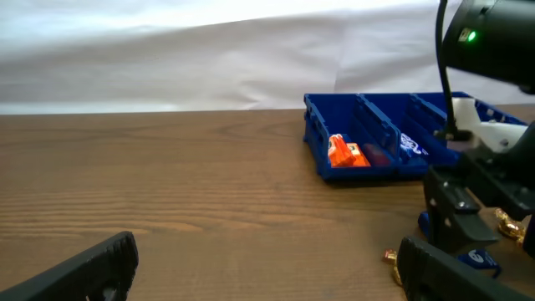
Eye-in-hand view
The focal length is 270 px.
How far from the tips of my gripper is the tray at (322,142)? 30.9 centimeters
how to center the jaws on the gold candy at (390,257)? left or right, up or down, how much 12.5 centimeters right, then 14.9 centimeters down
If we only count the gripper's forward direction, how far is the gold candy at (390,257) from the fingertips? 13.9 centimeters
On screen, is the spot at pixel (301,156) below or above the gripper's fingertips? above
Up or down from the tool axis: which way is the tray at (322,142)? down
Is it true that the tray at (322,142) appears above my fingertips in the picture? yes
